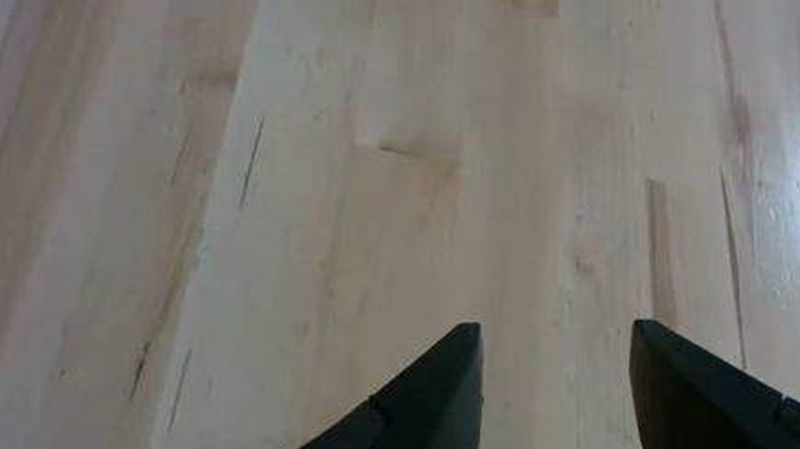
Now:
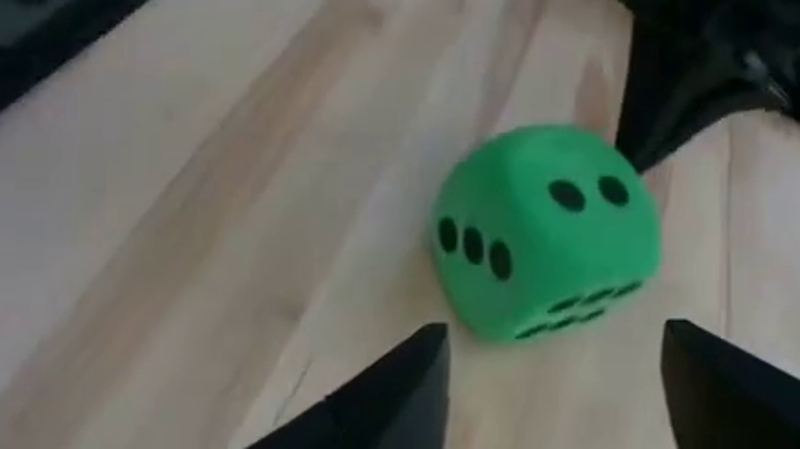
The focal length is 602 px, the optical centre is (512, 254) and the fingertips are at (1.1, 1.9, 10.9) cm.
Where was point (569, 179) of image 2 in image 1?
out of view
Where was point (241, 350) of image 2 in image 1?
[181, 128]
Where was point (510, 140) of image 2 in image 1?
out of view
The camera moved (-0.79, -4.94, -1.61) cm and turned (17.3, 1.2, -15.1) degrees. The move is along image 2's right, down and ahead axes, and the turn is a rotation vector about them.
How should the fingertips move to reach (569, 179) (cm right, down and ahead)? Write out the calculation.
Match in image 1: out of view, so can't triangulate
Depth ≈ 25.2 cm
Right of the camera = (x − centre x) × depth / focal length = (569 − 512) × 25.2 / 602 = 2.4 cm
Down from the camera = (y − centre y) × depth / focal length = (179 − 254) × 25.2 / 602 = -3.1 cm
From the fingertips = (right, down, depth) − fingertips = (2.4, -3.1, 25.2) − (1.1, 1.9, 10.9) = (1.3, -5.0, 14.3) cm
Between the fingers? no
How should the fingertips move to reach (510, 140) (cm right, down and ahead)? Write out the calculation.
Match in image 1: out of view, so can't triangulate
Depth ≈ 25.6 cm
Right of the camera = (x − centre x) × depth / focal length = (510 − 512) × 25.6 / 602 = -0.1 cm
Down from the camera = (y − centre y) × depth / focal length = (140 − 254) × 25.6 / 602 = -4.8 cm
From the fingertips = (right, down, depth) − fingertips = (-0.1, -4.8, 25.6) − (1.1, 1.9, 10.9) = (-1.2, -6.7, 14.7) cm
Between the fingers? no
